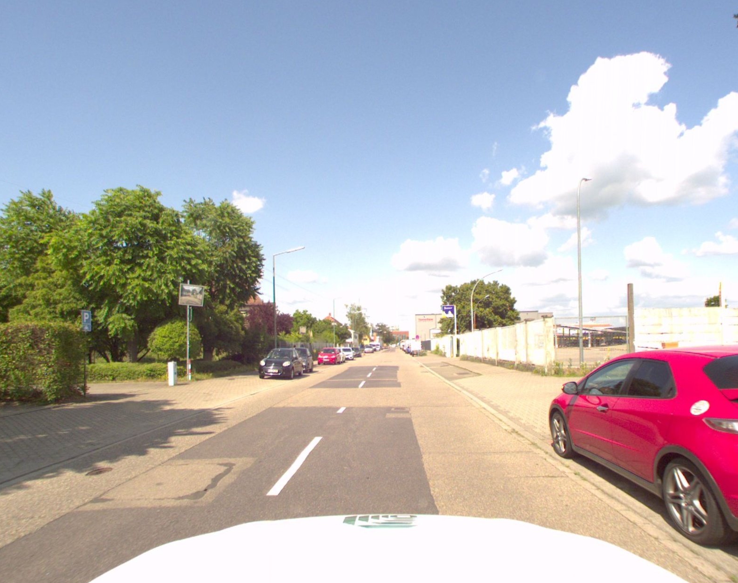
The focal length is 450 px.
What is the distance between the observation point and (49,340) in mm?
12205

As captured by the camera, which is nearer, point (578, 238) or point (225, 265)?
point (578, 238)

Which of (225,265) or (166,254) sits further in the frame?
(225,265)

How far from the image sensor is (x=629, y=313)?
17363 millimetres

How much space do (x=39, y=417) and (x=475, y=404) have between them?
1008 cm

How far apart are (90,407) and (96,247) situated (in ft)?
41.3

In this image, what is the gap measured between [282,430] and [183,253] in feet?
52.4

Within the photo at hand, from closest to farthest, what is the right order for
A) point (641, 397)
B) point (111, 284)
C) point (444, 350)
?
point (641, 397)
point (111, 284)
point (444, 350)

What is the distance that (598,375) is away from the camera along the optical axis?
527 cm

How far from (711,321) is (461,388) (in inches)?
393

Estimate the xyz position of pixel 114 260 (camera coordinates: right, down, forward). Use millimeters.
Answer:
(-11534, -1310, 20988)

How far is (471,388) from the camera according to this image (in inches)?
583

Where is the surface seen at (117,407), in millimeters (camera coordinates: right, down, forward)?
(-6551, 2999, 11648)

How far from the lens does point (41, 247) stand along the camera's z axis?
24.5 meters

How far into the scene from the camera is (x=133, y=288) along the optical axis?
21.0 m

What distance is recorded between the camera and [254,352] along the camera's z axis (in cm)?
3263

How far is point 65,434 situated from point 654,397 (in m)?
9.38

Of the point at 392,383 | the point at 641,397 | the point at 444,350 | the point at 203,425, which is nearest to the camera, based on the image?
the point at 641,397

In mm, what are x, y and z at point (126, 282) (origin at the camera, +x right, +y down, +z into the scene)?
(-11016, -308, 20886)

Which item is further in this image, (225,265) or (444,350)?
(444,350)

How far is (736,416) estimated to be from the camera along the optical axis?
305cm

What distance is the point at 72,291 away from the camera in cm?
2205

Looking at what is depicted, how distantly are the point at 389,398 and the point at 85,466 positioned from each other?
813cm
